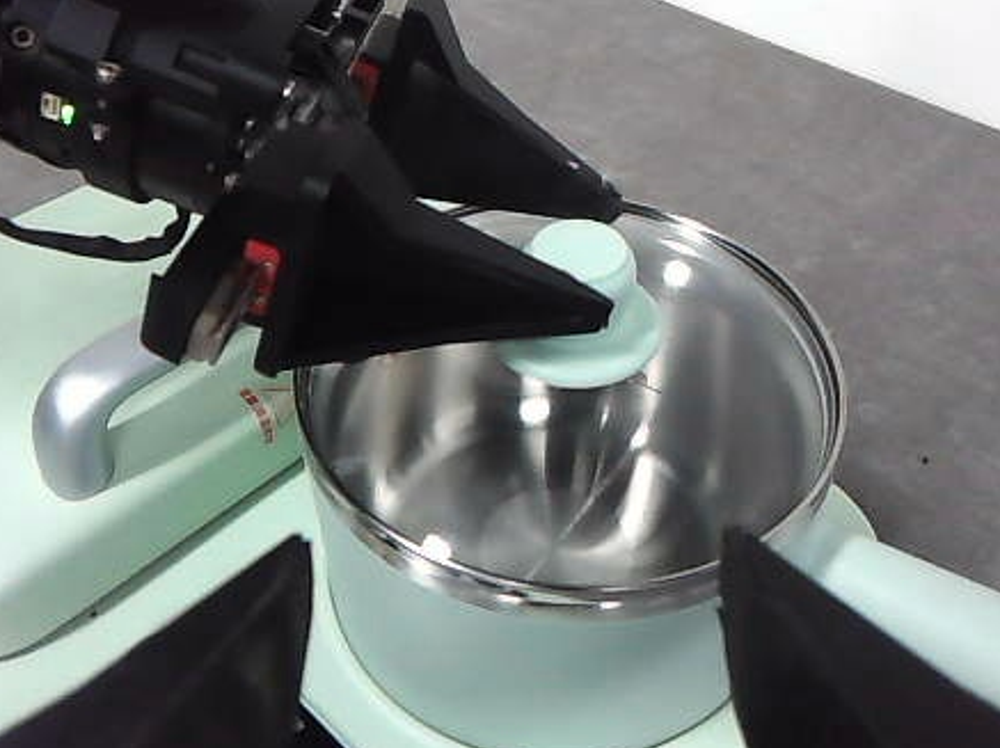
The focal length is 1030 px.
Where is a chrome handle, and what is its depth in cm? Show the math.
Location: (76, 403)
Opposite edges: (49, 484), (137, 324)
Apparent size = √((137 - 49)² + (484 - 324)²) = 183 px
Actual size ≈ 5.6 cm
Distance from the camera = focal length × actual size / apparent size = 1030 × 5.6 / 183 = 31.5 cm
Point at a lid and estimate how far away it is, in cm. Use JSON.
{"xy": [703, 419], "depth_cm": 32.8}
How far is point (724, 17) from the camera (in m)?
0.782
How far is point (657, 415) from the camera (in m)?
0.333
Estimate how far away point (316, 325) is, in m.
0.246
